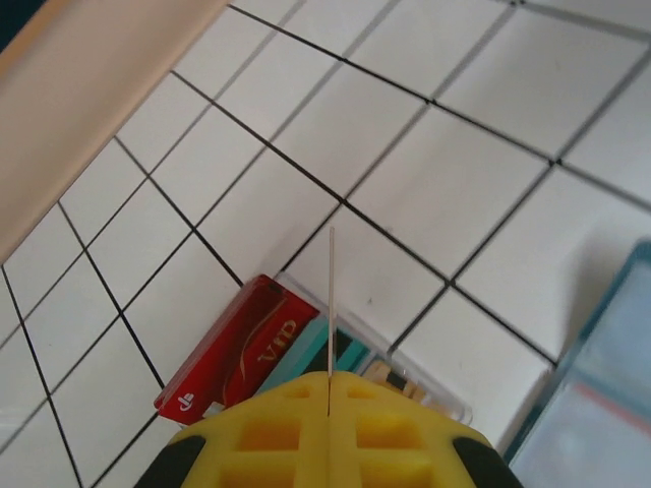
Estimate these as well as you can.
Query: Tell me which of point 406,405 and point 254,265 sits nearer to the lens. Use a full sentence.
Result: When point 406,405 and point 254,265 are compared by distance to the camera, the closer is point 406,405.
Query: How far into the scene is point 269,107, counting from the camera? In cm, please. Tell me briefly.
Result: The distance from the camera to point 269,107 is 36.9 centimeters.
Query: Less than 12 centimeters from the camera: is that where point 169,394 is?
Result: no
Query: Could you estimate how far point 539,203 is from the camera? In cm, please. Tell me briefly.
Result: From the lens, point 539,203 is about 24.3 centimeters away.
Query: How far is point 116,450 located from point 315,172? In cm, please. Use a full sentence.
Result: Point 315,172 lies at a distance from point 116,450 of about 26.5 centimeters.
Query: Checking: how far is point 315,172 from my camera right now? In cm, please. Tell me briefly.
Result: The distance between the lens and point 315,172 is 32.1 centimeters.
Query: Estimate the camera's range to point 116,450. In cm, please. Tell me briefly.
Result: The scene depth at point 116,450 is 30.5 centimeters.
